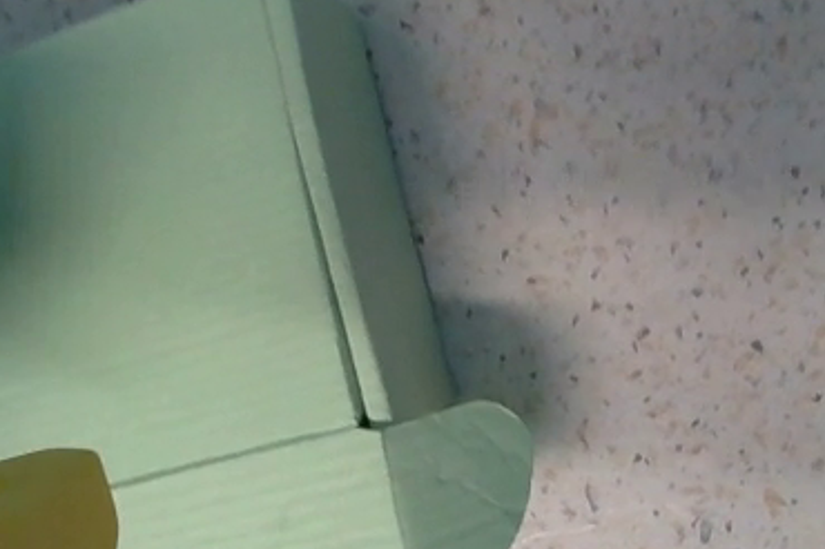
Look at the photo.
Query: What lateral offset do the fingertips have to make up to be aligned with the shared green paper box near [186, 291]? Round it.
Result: That's 3 in left.
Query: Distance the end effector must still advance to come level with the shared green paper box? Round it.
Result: Around 3 in to go.
